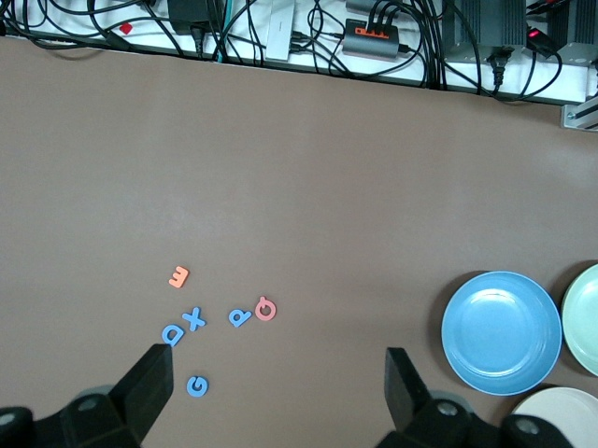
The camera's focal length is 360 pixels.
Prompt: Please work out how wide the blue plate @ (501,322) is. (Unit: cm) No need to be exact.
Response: around 19 cm

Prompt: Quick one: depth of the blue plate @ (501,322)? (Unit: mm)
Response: around 600 mm

